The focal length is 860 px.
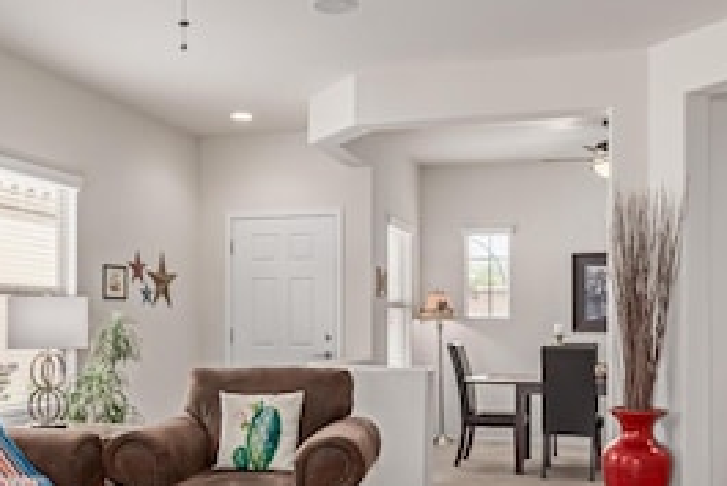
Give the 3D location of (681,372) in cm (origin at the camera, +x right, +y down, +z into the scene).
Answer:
(169, 70, 458)

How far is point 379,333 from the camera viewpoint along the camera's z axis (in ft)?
22.7

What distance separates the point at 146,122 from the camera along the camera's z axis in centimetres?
619

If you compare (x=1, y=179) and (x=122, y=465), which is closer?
(x=122, y=465)

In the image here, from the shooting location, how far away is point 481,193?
8262 mm

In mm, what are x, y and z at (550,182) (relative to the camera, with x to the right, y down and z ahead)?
(1717, -535, 8083)

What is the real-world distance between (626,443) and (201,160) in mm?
4009

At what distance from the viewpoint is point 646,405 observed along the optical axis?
14.7 ft

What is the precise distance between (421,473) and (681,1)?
283cm

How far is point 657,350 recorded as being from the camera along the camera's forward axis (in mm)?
4508

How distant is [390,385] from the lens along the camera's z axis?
197 inches

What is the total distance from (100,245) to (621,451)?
340cm

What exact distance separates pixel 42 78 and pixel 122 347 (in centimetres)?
163

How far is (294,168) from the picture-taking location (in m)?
6.69

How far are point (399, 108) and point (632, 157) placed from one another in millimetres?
1386

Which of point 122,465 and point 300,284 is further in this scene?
point 300,284

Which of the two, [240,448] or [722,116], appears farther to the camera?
[722,116]

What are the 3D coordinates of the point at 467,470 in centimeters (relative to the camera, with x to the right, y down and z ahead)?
(80, 176, 651)

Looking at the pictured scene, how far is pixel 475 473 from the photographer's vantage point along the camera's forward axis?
640cm

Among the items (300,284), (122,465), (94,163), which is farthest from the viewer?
(300,284)

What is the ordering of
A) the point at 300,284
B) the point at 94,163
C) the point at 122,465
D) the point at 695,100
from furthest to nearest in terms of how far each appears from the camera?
1. the point at 300,284
2. the point at 94,163
3. the point at 695,100
4. the point at 122,465

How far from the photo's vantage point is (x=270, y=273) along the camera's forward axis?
6.69 meters

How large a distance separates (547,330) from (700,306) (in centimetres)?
340
